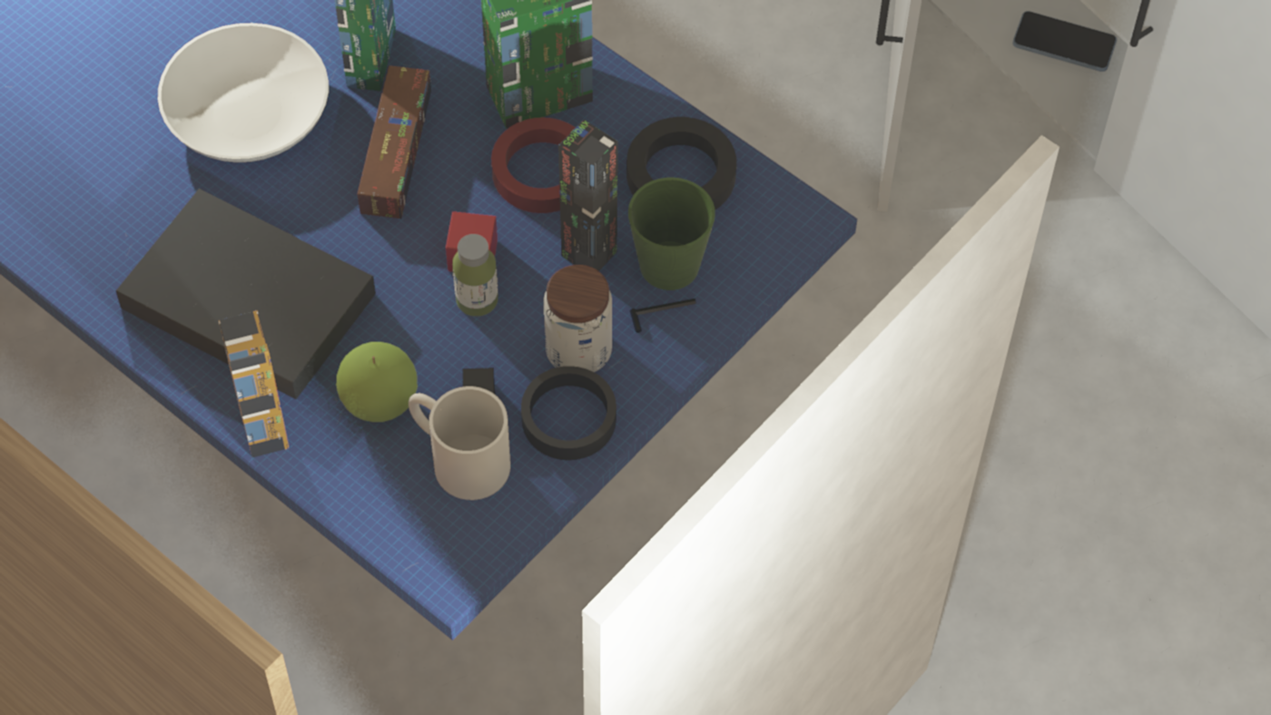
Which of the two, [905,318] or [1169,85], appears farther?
[1169,85]

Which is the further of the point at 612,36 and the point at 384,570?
the point at 612,36

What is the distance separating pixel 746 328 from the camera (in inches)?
102.71

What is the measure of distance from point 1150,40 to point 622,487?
925mm

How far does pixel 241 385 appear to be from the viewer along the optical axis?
240.9cm

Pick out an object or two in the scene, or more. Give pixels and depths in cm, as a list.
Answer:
- jar (578, 318): 248.4 cm
- mug (467, 440): 253.2 cm

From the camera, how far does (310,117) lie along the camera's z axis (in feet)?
8.91

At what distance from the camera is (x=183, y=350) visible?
101.87 inches

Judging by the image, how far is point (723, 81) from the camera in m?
3.84

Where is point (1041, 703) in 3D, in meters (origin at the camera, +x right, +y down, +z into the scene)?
(0.521, 0.444, 3.321)

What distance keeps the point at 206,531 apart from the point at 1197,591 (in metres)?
1.31

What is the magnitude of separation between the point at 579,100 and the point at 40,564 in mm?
752

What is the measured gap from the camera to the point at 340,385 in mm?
2508

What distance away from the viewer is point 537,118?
8.899 feet

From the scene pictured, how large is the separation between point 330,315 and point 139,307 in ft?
0.63

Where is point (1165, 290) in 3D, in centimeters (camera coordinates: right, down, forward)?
(74.7, -9.4, 365.3)

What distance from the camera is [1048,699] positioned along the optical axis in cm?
332.5

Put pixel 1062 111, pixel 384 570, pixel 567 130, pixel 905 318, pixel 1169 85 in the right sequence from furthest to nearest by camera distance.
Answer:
1. pixel 1062 111
2. pixel 1169 85
3. pixel 567 130
4. pixel 384 570
5. pixel 905 318
